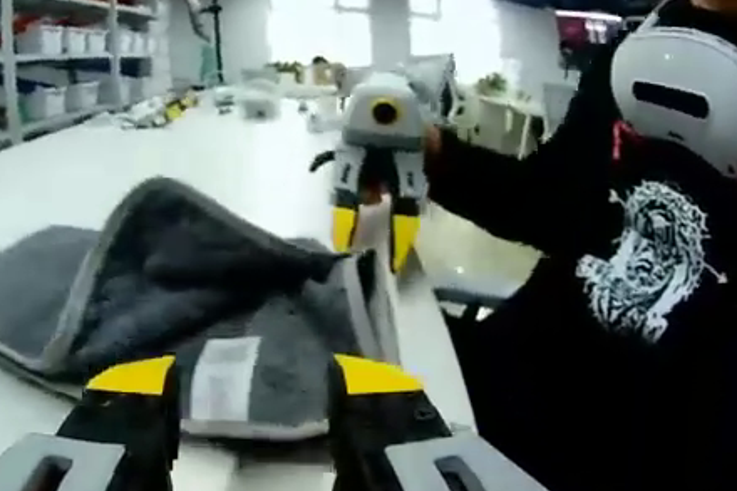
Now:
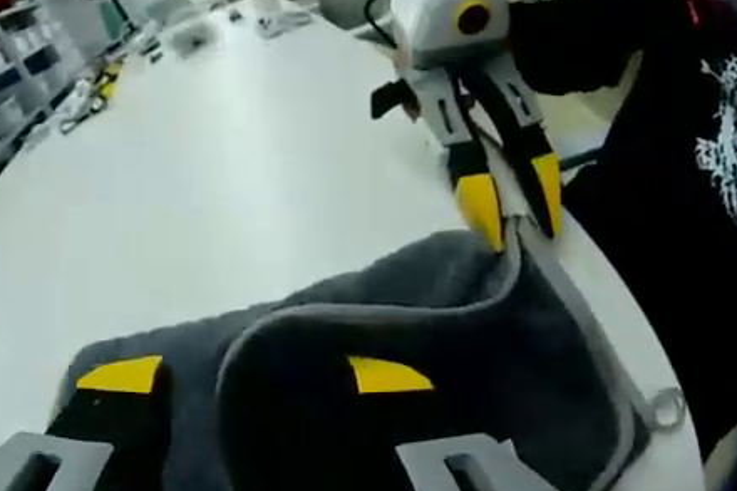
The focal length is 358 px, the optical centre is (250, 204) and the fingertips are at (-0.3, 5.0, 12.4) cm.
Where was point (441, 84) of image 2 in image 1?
[354, 156]
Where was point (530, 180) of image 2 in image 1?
[389, 234]
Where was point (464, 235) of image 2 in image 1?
[321, 246]
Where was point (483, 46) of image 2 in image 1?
[393, 138]
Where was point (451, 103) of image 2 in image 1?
[355, 168]
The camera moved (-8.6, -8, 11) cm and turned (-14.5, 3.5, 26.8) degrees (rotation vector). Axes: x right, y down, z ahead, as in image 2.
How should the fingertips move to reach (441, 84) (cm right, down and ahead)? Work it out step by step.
Same point in image 1: (354, 156)
Lens distortion: too large to triangulate
Depth: about 19.9 cm
Right of the camera: about 12.4 cm
Down from the camera: about -7.8 cm
From the fingertips = (right, down, depth) - fingertips = (12.4, -7.8, 19.9) - (-0.3, 5.0, 12.4) = (12.7, -12.8, 7.5) cm
Between the fingers? no
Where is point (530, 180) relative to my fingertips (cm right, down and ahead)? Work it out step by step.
Same point in image 1: (389, 234)
Lens distortion: too large to triangulate
Depth: about 16.8 cm
Right of the camera: about 17.1 cm
Down from the camera: about -1.5 cm
From the fingertips = (right, down, depth) - fingertips = (17.1, -1.5, 16.8) - (-0.3, 5.0, 12.4) = (17.4, -6.5, 4.4) cm
Between the fingers? no
